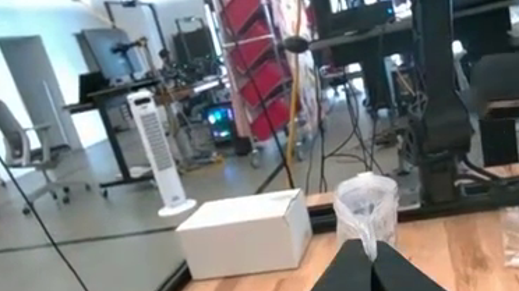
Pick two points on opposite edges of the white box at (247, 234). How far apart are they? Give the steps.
Real span ≈ 17.9 cm
Opposite edges: (182, 244), (310, 226)
Span in the image = √((310 - 182)² + (244 - 226)²) = 129 px
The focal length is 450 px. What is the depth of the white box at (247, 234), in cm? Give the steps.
Distance from the camera = focal length · real span / span in the image = 450 · 17.9 / 129 = 62.4 cm
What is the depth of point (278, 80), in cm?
353.0
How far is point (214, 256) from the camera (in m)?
0.612
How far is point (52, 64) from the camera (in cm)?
466.1
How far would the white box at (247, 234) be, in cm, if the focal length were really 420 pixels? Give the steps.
Distance from the camera = focal length · real span / span in the image = 420 · 17.9 / 129 = 58.3 cm
